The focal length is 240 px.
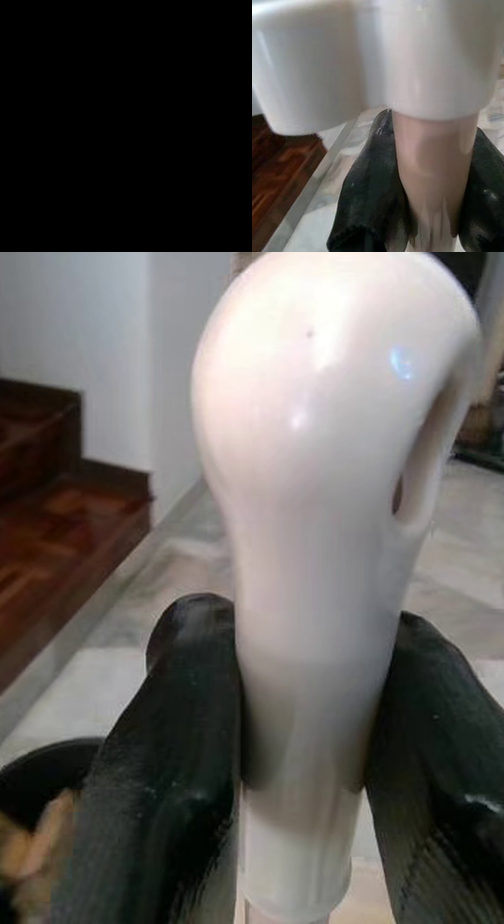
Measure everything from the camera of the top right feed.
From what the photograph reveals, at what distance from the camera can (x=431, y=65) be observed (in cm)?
6.0

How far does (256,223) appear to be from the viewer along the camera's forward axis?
922 mm

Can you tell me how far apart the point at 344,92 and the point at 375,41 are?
16 millimetres

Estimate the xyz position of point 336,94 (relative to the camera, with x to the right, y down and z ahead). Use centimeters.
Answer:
(-1.1, -0.9, 6.7)

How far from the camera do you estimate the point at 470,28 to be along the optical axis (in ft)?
0.180

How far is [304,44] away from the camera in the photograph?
0.196 ft

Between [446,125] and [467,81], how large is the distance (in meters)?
0.014

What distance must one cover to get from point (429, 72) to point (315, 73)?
0.030m

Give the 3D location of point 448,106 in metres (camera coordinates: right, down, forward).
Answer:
(0.020, -0.005, 0.065)

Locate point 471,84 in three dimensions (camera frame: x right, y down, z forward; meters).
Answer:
(0.026, -0.011, 0.062)

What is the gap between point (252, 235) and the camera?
0.890m

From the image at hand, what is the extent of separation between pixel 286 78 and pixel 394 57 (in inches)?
1.13

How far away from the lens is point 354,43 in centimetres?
6.3

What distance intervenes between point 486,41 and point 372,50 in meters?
0.030

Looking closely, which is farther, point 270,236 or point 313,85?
point 270,236

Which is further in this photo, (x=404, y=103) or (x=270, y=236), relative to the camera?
(x=270, y=236)

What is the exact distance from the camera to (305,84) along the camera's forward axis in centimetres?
6.4

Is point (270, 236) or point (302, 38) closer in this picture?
point (302, 38)

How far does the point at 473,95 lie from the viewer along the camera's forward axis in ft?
0.211

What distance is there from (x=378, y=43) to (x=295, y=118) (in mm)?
31

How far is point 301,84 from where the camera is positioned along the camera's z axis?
0.210 feet
